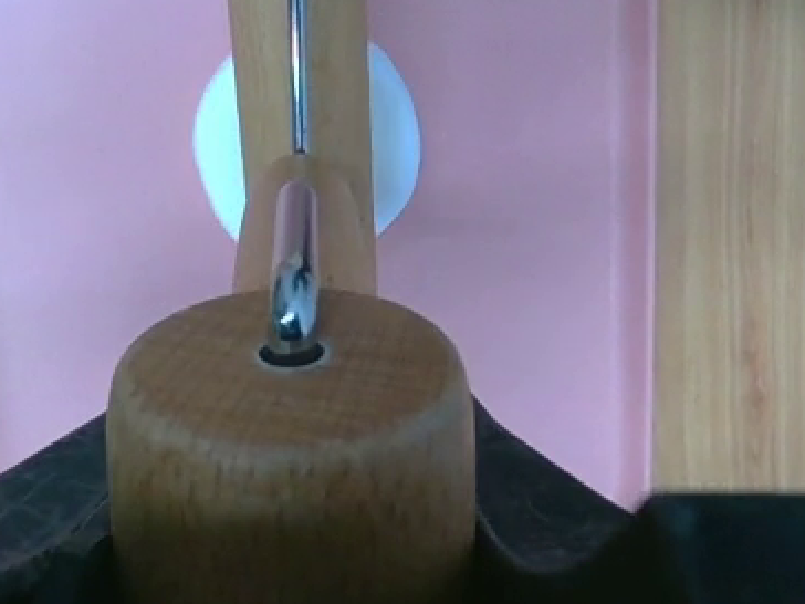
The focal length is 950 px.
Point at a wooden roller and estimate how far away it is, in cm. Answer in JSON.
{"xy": [293, 461], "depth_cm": 8.1}
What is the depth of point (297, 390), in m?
0.09
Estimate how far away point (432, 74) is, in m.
0.29
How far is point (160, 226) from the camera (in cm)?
28.5
